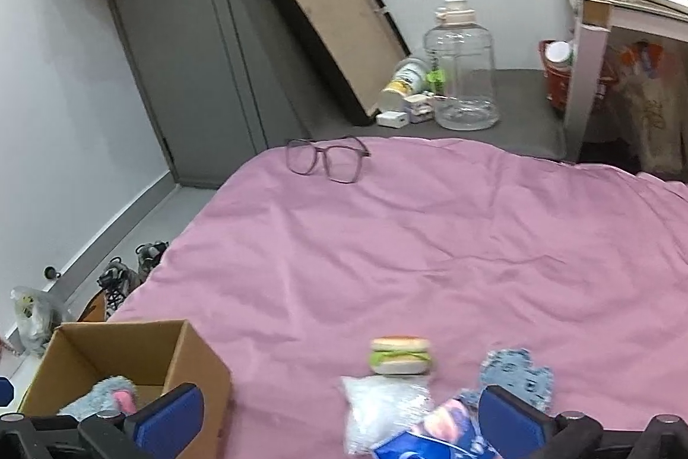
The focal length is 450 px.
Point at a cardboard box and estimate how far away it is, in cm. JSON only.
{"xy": [159, 354], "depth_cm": 36.2}
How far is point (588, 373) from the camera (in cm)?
31.7
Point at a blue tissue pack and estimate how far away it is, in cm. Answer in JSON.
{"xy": [443, 448], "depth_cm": 27.7}
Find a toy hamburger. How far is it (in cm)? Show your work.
Position in the image: (397, 354)
Edges: (370, 355), (430, 355)
Size in pixels = 430 - 370 = 60 px
Actual size ≈ 4.9 cm
Depth = focal length * actual size / size in pixels = 450 * 4.9 / 60 = 36.8 cm
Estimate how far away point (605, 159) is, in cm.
84.9
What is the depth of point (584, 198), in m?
0.47
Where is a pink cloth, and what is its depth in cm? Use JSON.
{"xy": [654, 295], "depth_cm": 35.1}
